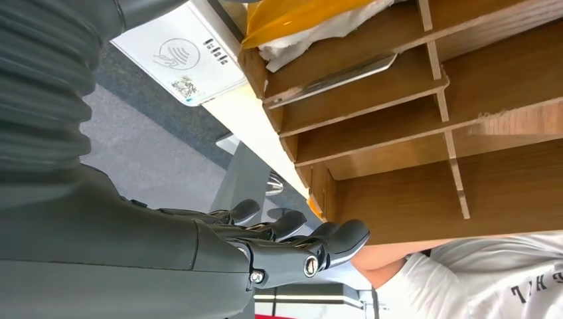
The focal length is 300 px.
**Question:** does the spot at (416, 281) exceed 50 inches in distance from the camera
True or false?
**Answer:** False

**Question:** camera distance: the spot at (525, 171) less than the spot at (428, 80)? True or false?
**Answer:** False

**Question:** Determine the distance from the white card reader @ (179, 56) to the spot at (115, 97). Report lengths in inches. Leave out the unit.
**Answer:** 53.7

**Question:** Is the separation between the white card reader @ (179, 56) and the camera under 20 inches? True or false?
**Answer:** True

**Question:** Which of the spot at (494, 37) and the spot at (115, 97) is the camera farther from?
**Answer:** spot at (115, 97)

**Question:** What's the depth to the spot at (534, 227)? Report lengths in inches. Leave out the unit.
**Answer:** 7.0

